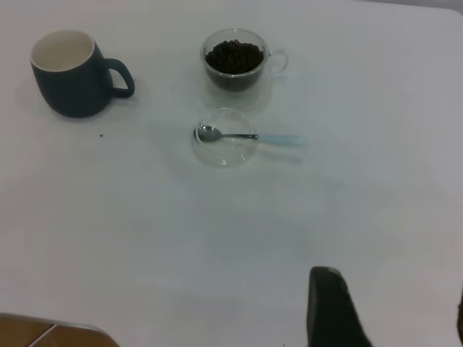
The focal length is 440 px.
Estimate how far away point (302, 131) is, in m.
0.569
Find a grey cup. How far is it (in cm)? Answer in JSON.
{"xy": [69, 76], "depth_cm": 53.2}
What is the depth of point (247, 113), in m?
0.586
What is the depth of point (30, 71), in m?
0.627
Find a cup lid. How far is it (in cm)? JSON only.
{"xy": [224, 147], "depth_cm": 55.8}
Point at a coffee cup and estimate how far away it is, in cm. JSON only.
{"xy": [233, 61], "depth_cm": 55.6}
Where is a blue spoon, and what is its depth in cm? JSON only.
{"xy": [239, 136], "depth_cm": 56.7}
